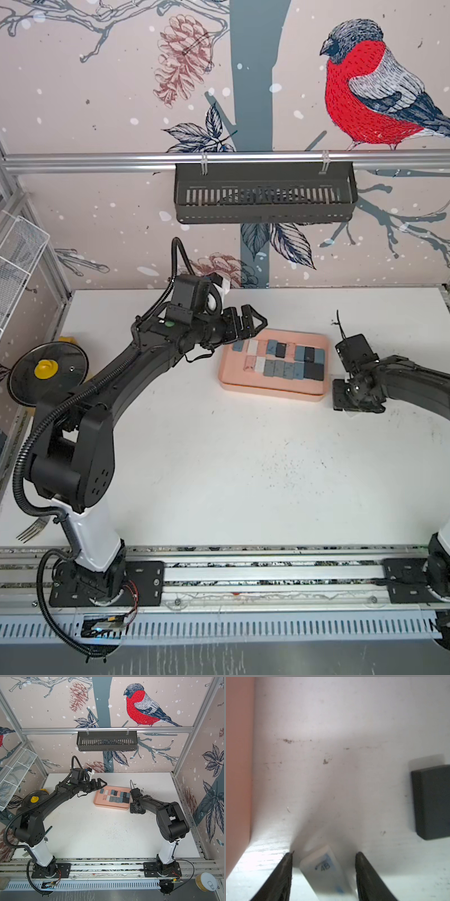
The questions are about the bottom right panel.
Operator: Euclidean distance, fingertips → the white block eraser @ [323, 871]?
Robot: approx. 0.7 centimeters
